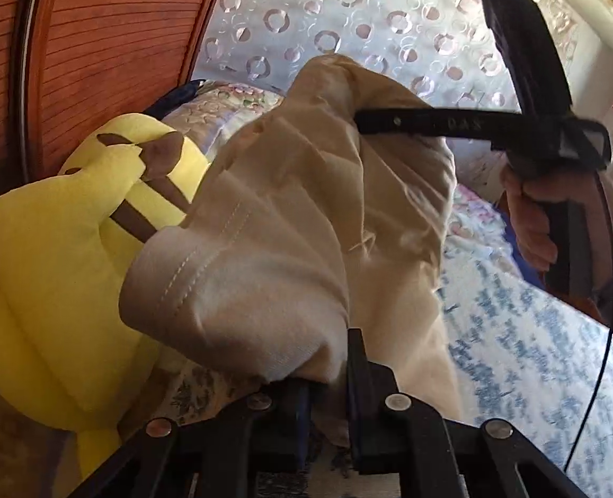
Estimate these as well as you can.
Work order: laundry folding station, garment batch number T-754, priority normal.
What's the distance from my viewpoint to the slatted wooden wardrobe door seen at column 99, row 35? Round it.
The range from the camera to the slatted wooden wardrobe door seen at column 99, row 35 is 41 cm.
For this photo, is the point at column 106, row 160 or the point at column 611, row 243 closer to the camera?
Between the point at column 106, row 160 and the point at column 611, row 243, the one more in the foreground is the point at column 611, row 243.
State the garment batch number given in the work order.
The garment batch number is T-754.
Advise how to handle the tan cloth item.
Pinch a fold of the fabric firmly and lift it slowly so it doesn't slip or snag.
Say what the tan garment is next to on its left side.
A yellow plush toy
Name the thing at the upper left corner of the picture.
Slatted wooden panels
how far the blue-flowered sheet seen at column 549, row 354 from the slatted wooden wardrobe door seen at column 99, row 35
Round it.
A string stretched from the blue-flowered sheet seen at column 549, row 354 to the slatted wooden wardrobe door seen at column 99, row 35 would measure 82 cm.
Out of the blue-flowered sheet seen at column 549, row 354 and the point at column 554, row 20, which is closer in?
Of the point at column 554, row 20 and the blue-flowered sheet seen at column 549, row 354, the one nearer the lens is the blue-flowered sheet seen at column 549, row 354.
